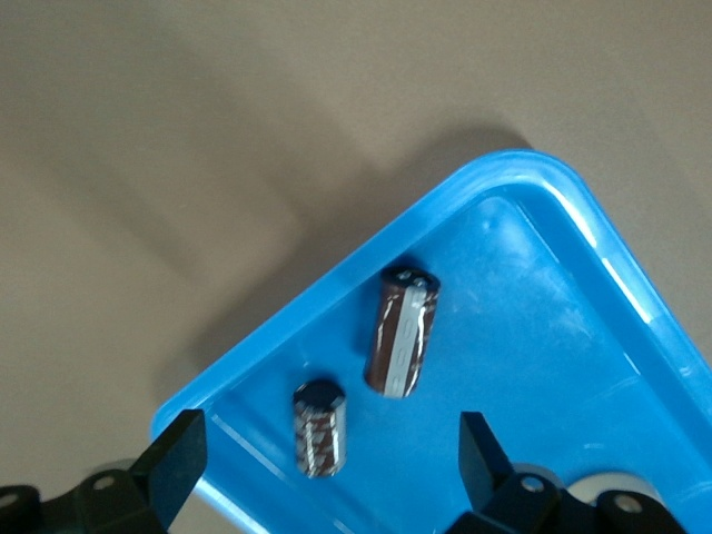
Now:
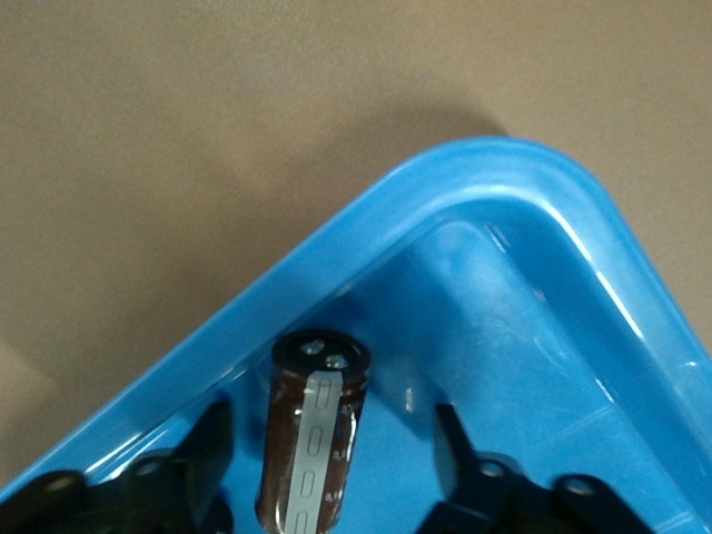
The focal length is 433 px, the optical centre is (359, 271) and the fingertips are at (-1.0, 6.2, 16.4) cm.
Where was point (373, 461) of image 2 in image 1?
[435, 356]
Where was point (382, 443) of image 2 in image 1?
[442, 343]
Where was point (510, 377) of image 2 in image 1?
[528, 299]
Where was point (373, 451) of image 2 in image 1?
[436, 349]
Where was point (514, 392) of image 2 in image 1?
[530, 309]
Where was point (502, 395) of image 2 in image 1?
[522, 311]
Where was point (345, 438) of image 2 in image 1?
[424, 329]
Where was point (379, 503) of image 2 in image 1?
[439, 386]
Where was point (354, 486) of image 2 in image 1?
[424, 371]
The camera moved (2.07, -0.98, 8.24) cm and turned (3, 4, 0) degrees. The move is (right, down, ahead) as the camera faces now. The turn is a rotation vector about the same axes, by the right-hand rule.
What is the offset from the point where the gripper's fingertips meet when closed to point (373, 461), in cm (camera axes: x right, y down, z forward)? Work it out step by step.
Match in image 1: (435, 356)
Lens distortion: small
Without the rotation = (435, 356) rotated by (-3, -4, 0) degrees = (405, 379)
Disparity in y = 379 - 461 = -82 px
Pixels from centre = 379 - 271 = 108 px
Depth = (focal length * move down - pixels from centre * move ahead) / disparity = (433 * (-0.98) - 108 * 8.24) / (-82) = (-424.34 - 889.92) / (-82) = -1314.26 / (-82) = 16.0 cm
Right of the camera = (x - centre x) * depth / focal length = (373 - 359) * 16.0 / 433 = 0.5 cm
Down from the camera = (y - centre y) * depth / focal length = (461 - 271) * 16.0 / 433 = 7.0 cm
From the fingertips = (right, down, depth) - fingertips = (0.5, 7.0, 16.0) - (-1.0, 6.2, 16.4) = (1.5, 0.8, -0.4) cm
Is that point where the fingertips would close? yes
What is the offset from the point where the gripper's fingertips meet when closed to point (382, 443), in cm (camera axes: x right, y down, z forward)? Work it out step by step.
Match in image 1: (442, 343)
Lens distortion: small
Without the rotation = (442, 343) rotated by (-3, -4, 0) degrees = (412, 366)
Disparity in y = 366 - 443 = -77 px
Pixels from centre = 366 - 271 = 95 px
Depth = (focal length * move down - pixels from centre * move ahead) / disparity = (433 * (-0.98) - 95 * 8.24) / (-77) = (-424.34 - 782.8) / (-77) = -1207.14 / (-77) = 15.7 cm
Right of the camera = (x - centre x) * depth / focal length = (382 - 359) * 15.7 / 433 = 0.8 cm
Down from the camera = (y - centre y) * depth / focal length = (443 - 271) * 15.7 / 433 = 6.2 cm
From the fingertips = (right, down, depth) - fingertips = (0.8, 6.2, 15.7) - (-1.0, 6.2, 16.4) = (1.8, 0.0, -0.7) cm
Is that point where the fingertips would close? yes
